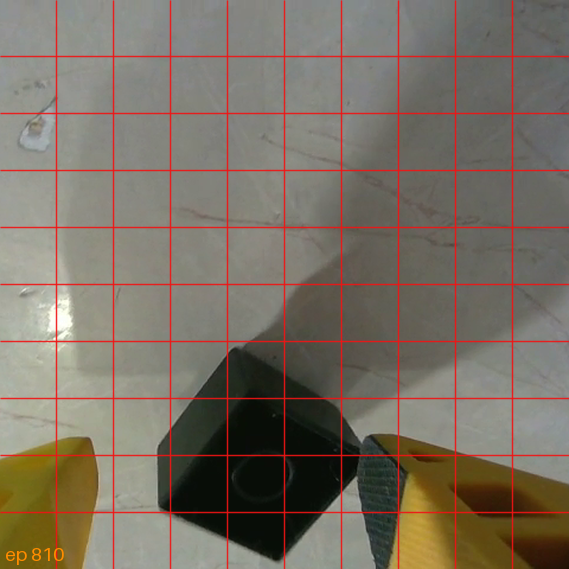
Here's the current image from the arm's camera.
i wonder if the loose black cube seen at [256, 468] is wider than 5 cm No.
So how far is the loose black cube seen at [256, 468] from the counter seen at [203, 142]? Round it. 7 cm.
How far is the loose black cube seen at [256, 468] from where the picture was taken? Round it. 10 cm.
